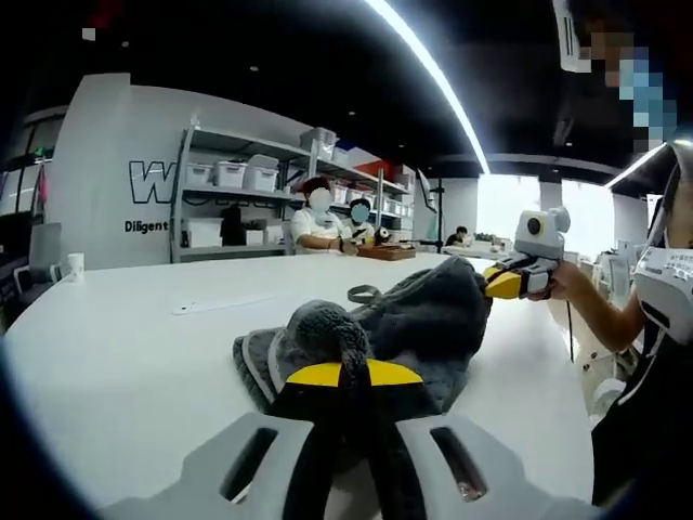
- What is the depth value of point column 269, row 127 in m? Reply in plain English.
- 2.8 m, roughly.
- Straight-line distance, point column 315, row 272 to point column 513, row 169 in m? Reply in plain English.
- I'd say 6.1 m.
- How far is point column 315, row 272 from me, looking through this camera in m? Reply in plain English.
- It's roughly 0.8 m from the lens.
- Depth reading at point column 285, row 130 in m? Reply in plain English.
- Depth: 3.0 m.
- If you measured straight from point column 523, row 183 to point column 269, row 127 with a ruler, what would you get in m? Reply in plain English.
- About 5.9 m.
